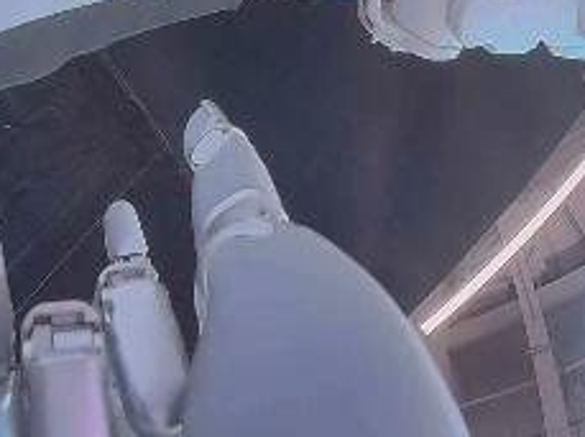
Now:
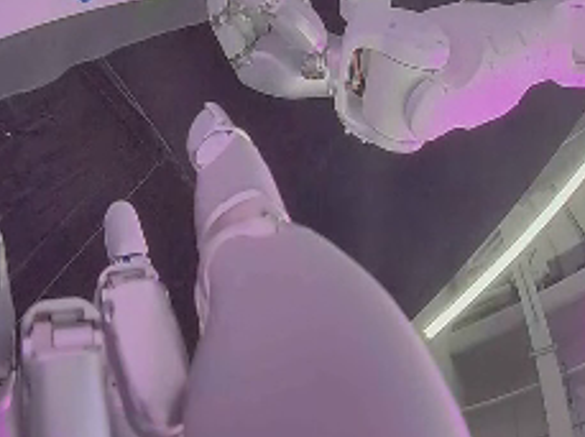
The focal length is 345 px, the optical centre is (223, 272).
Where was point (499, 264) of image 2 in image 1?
[497, 261]
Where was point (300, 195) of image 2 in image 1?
[298, 192]
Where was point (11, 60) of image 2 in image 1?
[11, 52]
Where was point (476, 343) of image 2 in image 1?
[473, 340]
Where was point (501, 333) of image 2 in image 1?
[499, 330]
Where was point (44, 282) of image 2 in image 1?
[43, 274]
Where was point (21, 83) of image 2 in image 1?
[21, 75]
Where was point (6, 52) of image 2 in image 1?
[6, 45]
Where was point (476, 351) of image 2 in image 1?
[473, 348]
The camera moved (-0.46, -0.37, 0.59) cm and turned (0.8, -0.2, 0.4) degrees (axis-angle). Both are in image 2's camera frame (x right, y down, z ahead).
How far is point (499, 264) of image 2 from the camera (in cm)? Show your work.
Match in image 1: (497, 261)
Lens distortion: too large to triangulate
Depth by eye ≈ 191.5 cm
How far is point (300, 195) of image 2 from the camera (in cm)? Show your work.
Match in image 1: (298, 192)
Lens distortion: too large to triangulate
Depth by eye ≈ 101.1 cm
